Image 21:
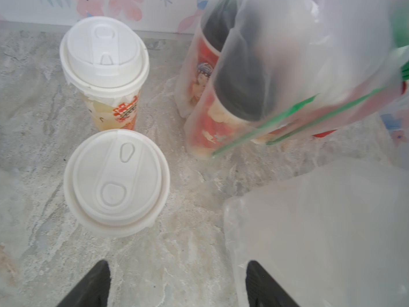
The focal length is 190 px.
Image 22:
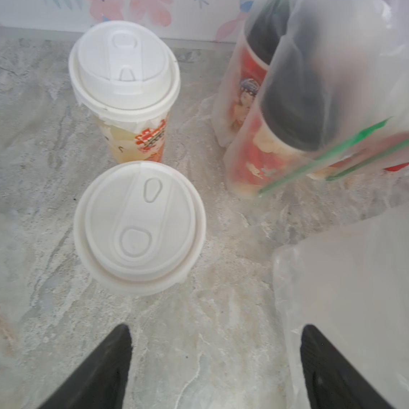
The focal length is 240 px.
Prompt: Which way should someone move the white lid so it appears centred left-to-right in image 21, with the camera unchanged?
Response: Right.

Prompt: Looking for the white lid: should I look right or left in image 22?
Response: Left.

